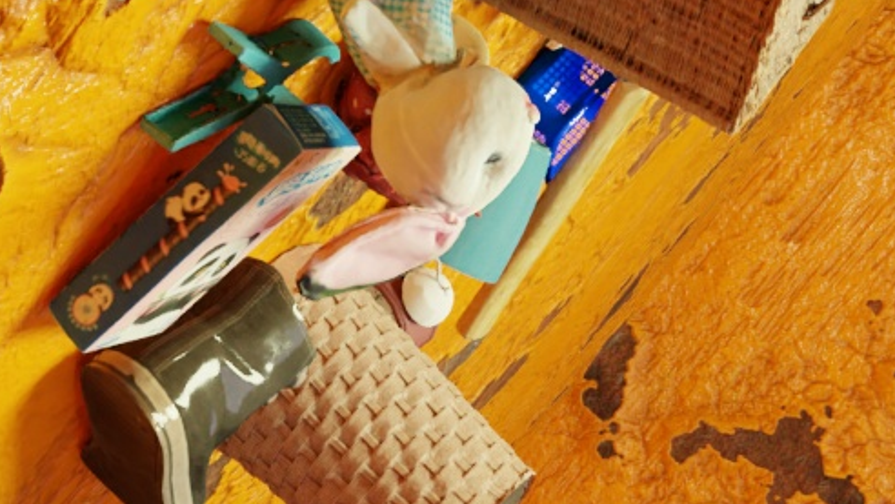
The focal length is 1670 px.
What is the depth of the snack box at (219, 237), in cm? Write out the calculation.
Endpoints: (76, 347), (330, 107)
True size ≈ 17.4 cm
Size in the image = √((330 − 76)² + (347 − 107)²) = 349 px
Depth = focal length × true size ÷ size in the image = 1670 × 17.4 ÷ 349 = 83.3 cm
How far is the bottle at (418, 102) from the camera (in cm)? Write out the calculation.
Endpoints: (454, 13), (454, 217)
True size ≈ 11.4 cm
Size in the image = 217 − 13 = 204 px
Depth = focal length × true size ÷ size in the image = 1670 × 11.4 ÷ 204 = 93.3 cm
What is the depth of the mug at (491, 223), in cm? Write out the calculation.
Endpoints: (548, 149), (457, 272)
True size ≈ 11.1 cm
Size in the image = √((548 − 457)² + (272 − 149)²) = 153 px
Depth = focal length × true size ÷ size in the image = 1670 × 11.1 ÷ 153 = 121.2 cm
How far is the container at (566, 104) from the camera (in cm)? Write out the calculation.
Endpoints: (612, 73), (545, 178)
True size ≈ 9.4 cm
Size in the image = √((612 − 545)² + (178 − 73)²) = 125 px
Depth = focal length × true size ÷ size in the image = 1670 × 9.4 ÷ 125 = 125.6 cm
